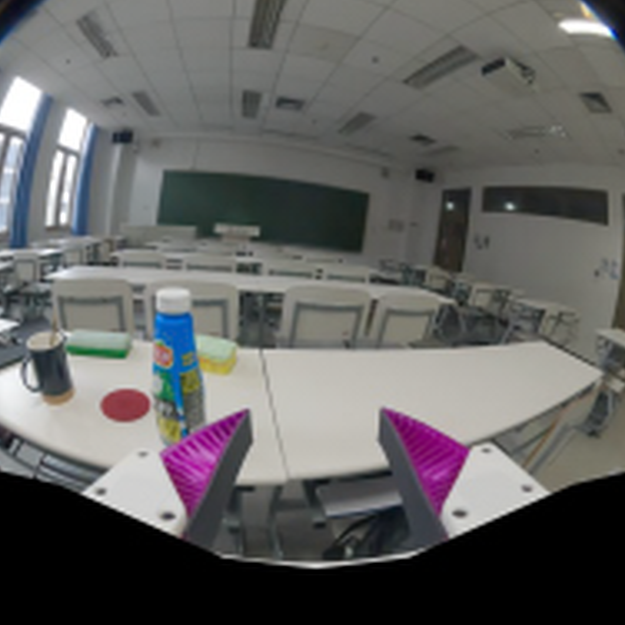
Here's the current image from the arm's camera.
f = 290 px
Question: Can you tell if pixel (104, 340) is more than 4 feet away from the camera? Write 1 for yes and 0 for no.
Answer: 0

Question: From this vantage point, how far off is pixel (543, 177)?
Answer: 11.3 feet

Question: Judging from the image, how far is pixel (144, 111) from the small red round disc at (121, 403)? Don't guess: give 'skip' if it isn't shown.
Answer: 19.0 feet

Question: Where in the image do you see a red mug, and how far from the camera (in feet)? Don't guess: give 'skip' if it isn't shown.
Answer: skip

Question: Locate a sponge and estimate the distance from the camera (feet). Don't guess: give 'skip' if it isn't shown.
Answer: (221, 354), 1.7 feet

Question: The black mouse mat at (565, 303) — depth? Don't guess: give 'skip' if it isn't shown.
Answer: skip

